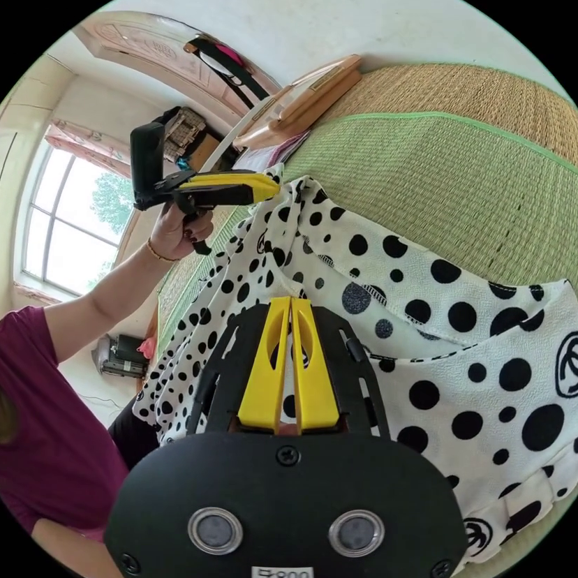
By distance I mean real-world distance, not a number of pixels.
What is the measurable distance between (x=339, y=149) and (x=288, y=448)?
0.310m

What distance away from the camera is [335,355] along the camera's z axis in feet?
0.260

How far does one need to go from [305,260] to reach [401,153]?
6.05 inches

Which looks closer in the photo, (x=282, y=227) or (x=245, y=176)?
(x=245, y=176)

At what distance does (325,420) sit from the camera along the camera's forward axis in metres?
0.055

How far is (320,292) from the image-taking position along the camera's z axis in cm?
16.6

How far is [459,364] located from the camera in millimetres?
74

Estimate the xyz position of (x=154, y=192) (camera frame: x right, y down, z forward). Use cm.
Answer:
(-15.9, -11.8, 18.6)

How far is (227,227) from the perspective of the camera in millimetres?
400

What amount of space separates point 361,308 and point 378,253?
4.3 centimetres

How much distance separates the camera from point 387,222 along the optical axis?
146 millimetres

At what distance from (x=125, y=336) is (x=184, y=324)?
3479mm

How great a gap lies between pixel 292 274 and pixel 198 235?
5.93 inches

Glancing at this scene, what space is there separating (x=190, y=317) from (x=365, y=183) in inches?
13.58

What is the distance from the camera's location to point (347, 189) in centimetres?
19.2

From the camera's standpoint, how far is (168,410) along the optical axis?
11.23 inches

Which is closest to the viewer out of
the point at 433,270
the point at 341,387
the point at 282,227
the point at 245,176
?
the point at 341,387

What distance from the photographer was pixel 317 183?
8.45 inches

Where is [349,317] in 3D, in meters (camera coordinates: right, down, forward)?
(0.045, 0.021, 0.140)

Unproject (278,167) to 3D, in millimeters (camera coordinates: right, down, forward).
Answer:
(-15, -174, 252)

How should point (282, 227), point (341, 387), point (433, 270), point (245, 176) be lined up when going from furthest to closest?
point (282, 227) > point (245, 176) > point (433, 270) > point (341, 387)

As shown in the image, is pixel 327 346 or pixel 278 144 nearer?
pixel 327 346
